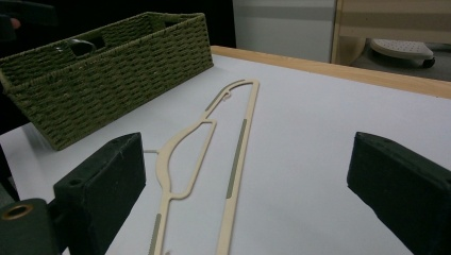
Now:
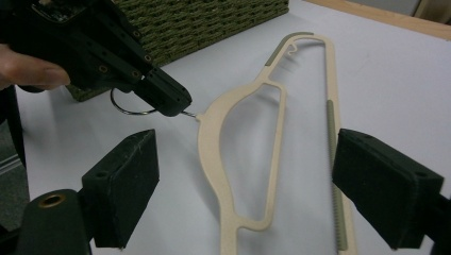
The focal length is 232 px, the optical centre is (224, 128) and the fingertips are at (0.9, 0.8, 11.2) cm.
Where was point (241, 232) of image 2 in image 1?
[172, 202]
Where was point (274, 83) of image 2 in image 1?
[209, 120]
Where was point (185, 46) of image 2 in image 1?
[137, 100]
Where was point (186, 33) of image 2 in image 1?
[137, 91]
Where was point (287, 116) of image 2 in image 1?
[213, 134]
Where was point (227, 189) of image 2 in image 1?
[168, 181]
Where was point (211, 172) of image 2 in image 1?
[160, 175]
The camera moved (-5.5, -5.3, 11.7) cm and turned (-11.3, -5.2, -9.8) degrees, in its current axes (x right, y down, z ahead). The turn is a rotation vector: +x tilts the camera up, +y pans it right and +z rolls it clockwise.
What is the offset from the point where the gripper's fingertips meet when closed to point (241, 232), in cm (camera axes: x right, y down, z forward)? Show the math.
Same point in image 1: (172, 202)
Lens distortion: small
Without the rotation = (172, 202) rotated by (11.3, 5.2, 9.8) degrees = (188, 146)
Parallax in y = 146 - 232 = -86 px
Pixels from centre = 146 - 128 = 18 px
Depth = (focal length * move down - pixels from centre * move ahead) / parallax = (232 * (-5.3) - 18 * 11.7) / (-86) = (-1229.6 - 210.6) / (-86) = -1440.2 / (-86) = 16.7 cm
Right of the camera = (x - centre x) * depth / focal length = (241 - 224) * 16.7 / 232 = 1.2 cm
Down from the camera = (y - centre y) * depth / focal length = (232 - 128) * 16.7 / 232 = 7.5 cm
From the fingertips = (right, down, depth) - fingertips = (1.2, 7.5, 16.7) - (0.9, 0.8, 11.2) = (0.3, 6.7, 5.5) cm
Between the fingers? no
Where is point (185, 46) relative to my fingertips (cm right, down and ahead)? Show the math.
Same point in image 1: (137, 100)
Lens distortion: small
Without the rotation = (137, 100) rotated by (11.3, 5.2, 9.8) degrees = (167, 40)
Parallax in x = 167 - 185 = -18 px
Pixels from centre = 167 - 224 = -57 px
Depth = (focal length * move right - pixels from centre * move ahead) / parallax = (232 * (-5.5) - (-57) * 11.7) / (-18) = (-1276 - (-666.9)) / (-18) = -609.1 / (-18) = 33.8 cm
Right of the camera: about -5.7 cm
Down from the camera: about -12.1 cm
From the fingertips = (right, down, depth) - fingertips = (-5.7, -12.1, 33.8) - (0.9, 0.8, 11.2) = (-6.6, -12.9, 22.6) cm
Between the fingers? no
